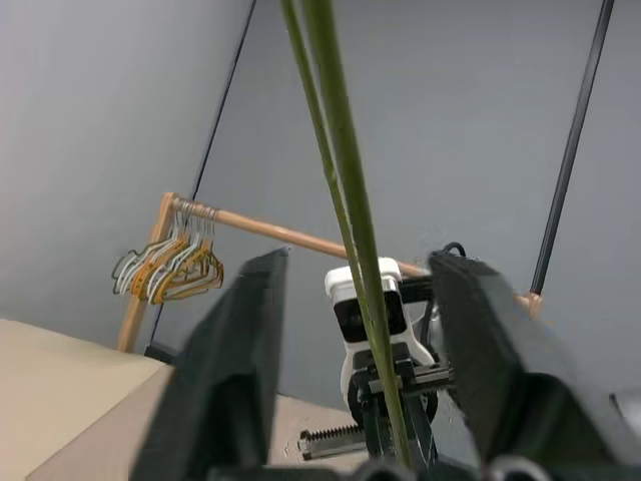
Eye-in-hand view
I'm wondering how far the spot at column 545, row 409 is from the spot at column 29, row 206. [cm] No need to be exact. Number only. 96
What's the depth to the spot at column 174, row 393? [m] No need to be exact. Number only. 0.07
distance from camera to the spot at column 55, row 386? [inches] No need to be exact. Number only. 22
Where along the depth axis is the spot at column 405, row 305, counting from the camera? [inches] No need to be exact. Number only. 10
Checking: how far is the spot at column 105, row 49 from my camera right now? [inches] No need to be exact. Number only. 35
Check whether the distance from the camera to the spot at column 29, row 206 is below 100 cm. yes
